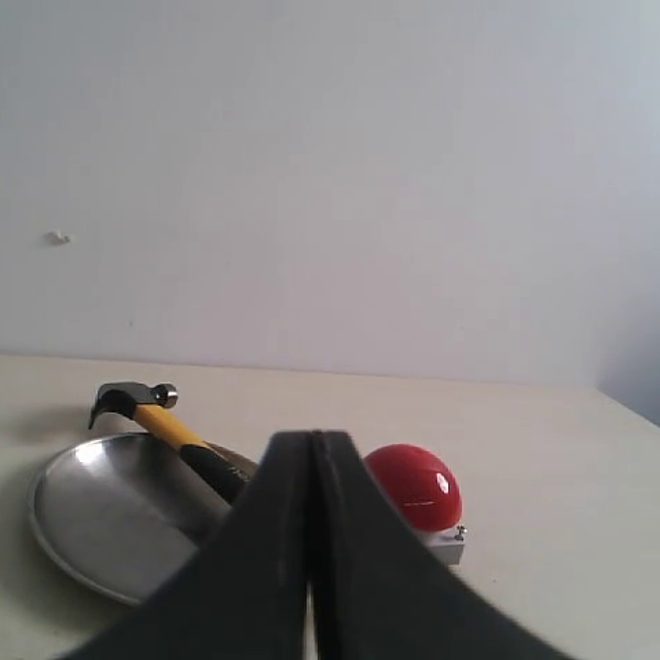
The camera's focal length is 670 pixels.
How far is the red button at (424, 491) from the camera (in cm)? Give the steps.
Real size ≈ 7.4 cm
Edge pixels: (392, 446), (450, 526)
Size in the image = √((450 − 392)² + (526 − 446)²) = 99 px
Distance from the camera = focal length × real size / size in the image = 670 × 7.4 / 99 = 50.1 cm
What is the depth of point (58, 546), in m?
0.43
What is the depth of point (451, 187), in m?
0.81
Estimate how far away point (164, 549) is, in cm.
46.7
